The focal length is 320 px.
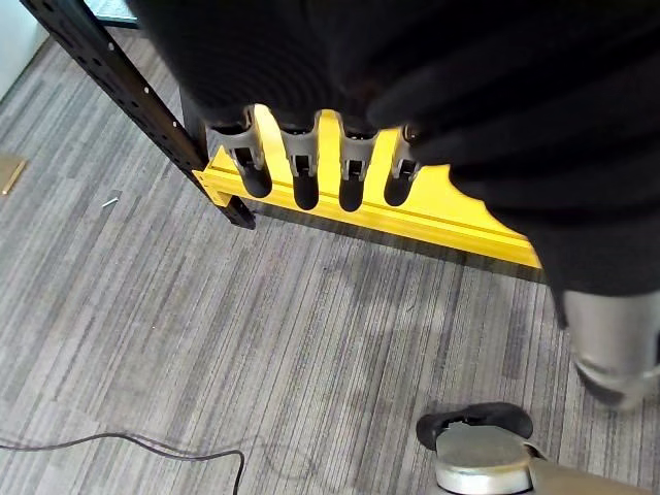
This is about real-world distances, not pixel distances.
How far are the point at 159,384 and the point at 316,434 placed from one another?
13.19 inches

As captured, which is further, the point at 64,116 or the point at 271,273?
the point at 64,116

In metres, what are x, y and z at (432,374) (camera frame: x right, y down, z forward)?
(0.178, 0.203, 0.600)

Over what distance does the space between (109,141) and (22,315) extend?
18.81 inches

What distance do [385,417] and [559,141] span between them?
2.021 feet

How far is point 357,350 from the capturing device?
63.3cm

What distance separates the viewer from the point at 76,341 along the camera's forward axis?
699 millimetres

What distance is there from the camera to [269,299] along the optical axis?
685mm

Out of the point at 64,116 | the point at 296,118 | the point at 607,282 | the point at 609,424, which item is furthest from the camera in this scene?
the point at 64,116

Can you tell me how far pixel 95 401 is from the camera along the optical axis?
656 millimetres

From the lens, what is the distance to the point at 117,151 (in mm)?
854

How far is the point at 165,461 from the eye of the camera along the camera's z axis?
611 mm

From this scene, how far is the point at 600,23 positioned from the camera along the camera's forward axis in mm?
41

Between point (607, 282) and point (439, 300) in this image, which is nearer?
point (607, 282)

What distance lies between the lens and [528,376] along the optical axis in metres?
0.58

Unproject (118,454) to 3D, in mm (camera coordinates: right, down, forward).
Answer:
(-423, 365, 622)

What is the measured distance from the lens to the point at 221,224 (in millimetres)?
755

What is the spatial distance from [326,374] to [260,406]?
140 mm

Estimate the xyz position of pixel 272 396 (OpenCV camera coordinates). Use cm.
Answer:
(-12.4, 25.3, 62.4)

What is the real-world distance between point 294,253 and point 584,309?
25.71 inches

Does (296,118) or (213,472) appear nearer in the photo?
(296,118)

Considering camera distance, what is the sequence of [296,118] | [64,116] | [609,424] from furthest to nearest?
1. [64,116]
2. [609,424]
3. [296,118]

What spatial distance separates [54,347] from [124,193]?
38.4 cm
